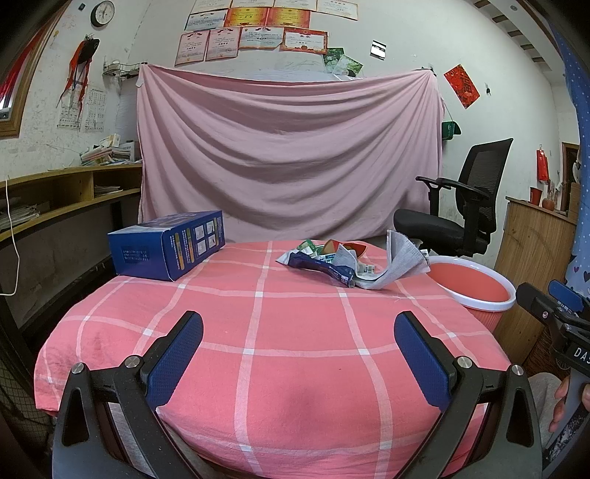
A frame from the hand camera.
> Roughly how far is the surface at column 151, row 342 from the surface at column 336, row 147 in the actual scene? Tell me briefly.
About 1.210 m.
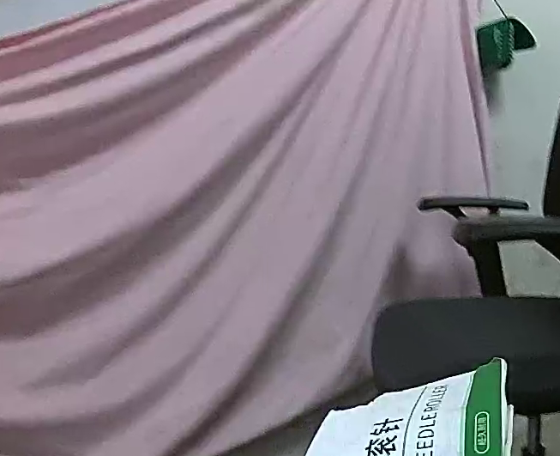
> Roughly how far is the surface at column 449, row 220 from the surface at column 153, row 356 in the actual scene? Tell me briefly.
About 0.701 m.
